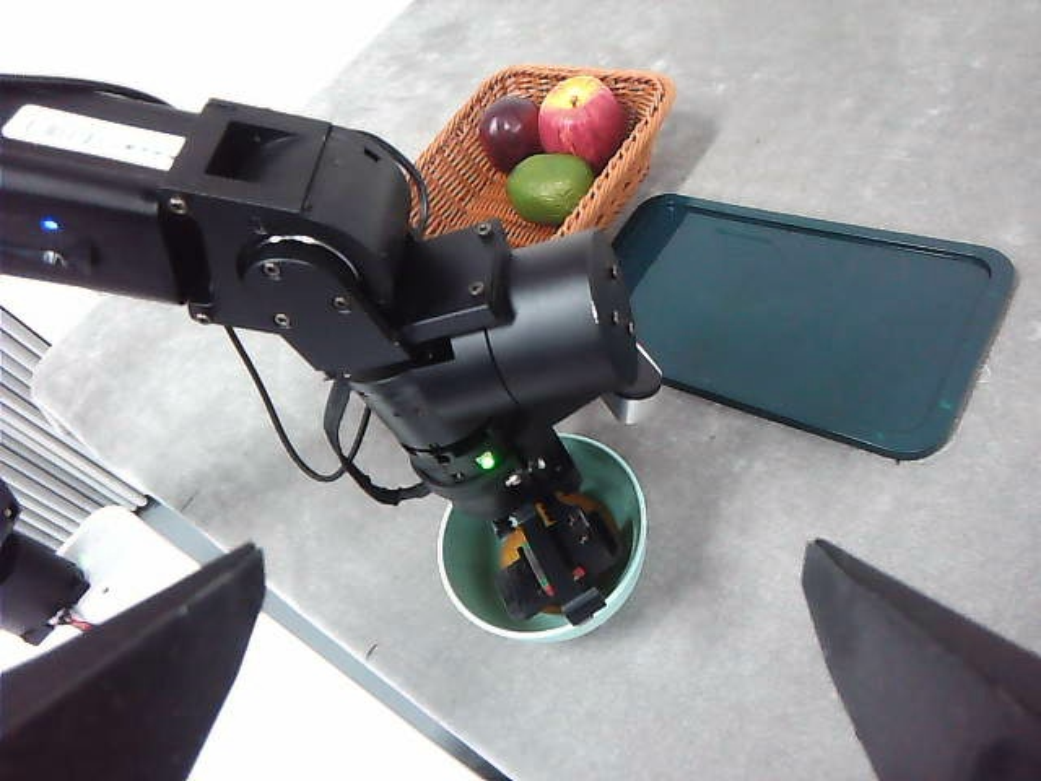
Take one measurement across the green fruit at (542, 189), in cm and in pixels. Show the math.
Actual size ~ 6.0 cm
Edges: (522, 217), (569, 154)
Apparent size = sqrt((569 - 522)**2 + (217 - 154)**2) = 79 px
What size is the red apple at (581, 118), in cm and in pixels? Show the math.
Actual size ~ 7.0 cm
Edges: (542, 103), (624, 135)
Apparent size = sqrt((624 - 542)**2 + (135 - 103)**2) = 88 px
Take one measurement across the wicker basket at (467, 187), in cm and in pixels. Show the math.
Actual size ~ 19.0 cm
Edges: (425, 150), (648, 162)
Apparent size = sqrt((648 - 425)**2 + (162 - 150)**2) = 223 px
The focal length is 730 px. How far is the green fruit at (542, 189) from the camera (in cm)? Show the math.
Distance from the camera = focal length * actual size / apparent size = 730 * 6.0 / 79 = 55.4 cm
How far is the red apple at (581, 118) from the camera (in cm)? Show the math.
Distance from the camera = focal length * actual size / apparent size = 730 * 7.0 / 88 = 58.1 cm
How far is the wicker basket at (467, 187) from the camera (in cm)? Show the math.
Distance from the camera = focal length * actual size / apparent size = 730 * 19.0 / 223 = 62.2 cm
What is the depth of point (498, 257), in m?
0.264
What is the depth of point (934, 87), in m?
0.569
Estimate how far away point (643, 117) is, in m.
0.599
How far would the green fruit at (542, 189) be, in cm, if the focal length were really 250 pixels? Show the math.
Distance from the camera = focal length * actual size / apparent size = 250 * 6.0 / 79 = 19.0 cm
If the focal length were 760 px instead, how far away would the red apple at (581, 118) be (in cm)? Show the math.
Distance from the camera = focal length * actual size / apparent size = 760 * 7.0 / 88 = 60.5 cm
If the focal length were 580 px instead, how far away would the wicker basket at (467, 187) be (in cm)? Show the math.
Distance from the camera = focal length * actual size / apparent size = 580 * 19.0 / 223 = 49.4 cm
